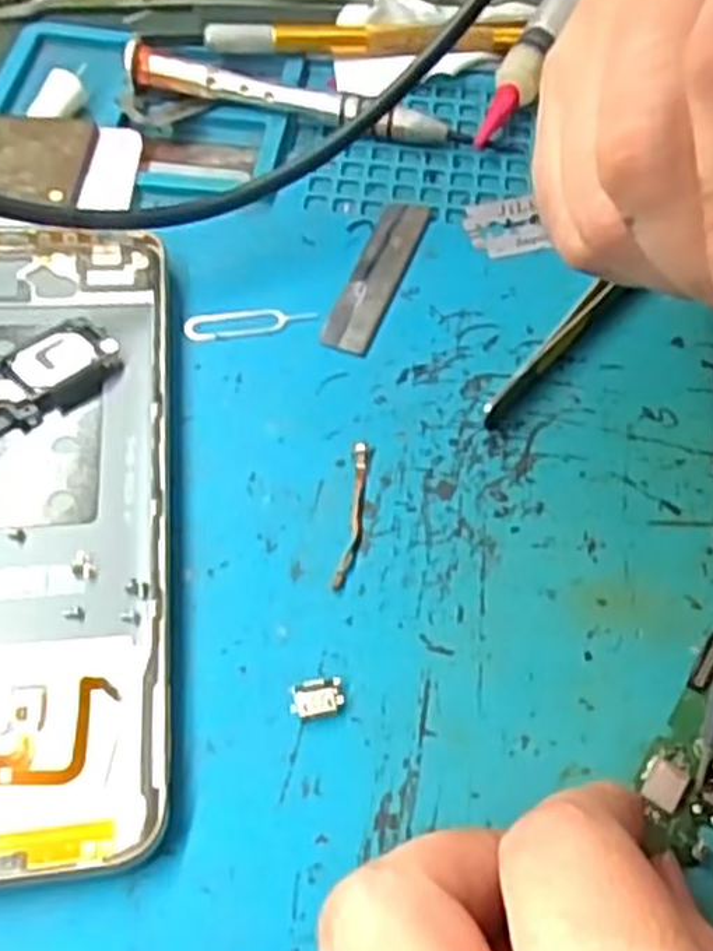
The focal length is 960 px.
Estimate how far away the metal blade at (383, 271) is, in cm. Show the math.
Endpoints: (412, 203), (340, 353)
True span ≈ 4.4 cm
Span in pixels = √((412 − 340)² + (353 − 203)²) = 166 px
Distance from the camera = focal length × true span / span in pixels = 960 × 4.4 / 166 = 25.4 cm
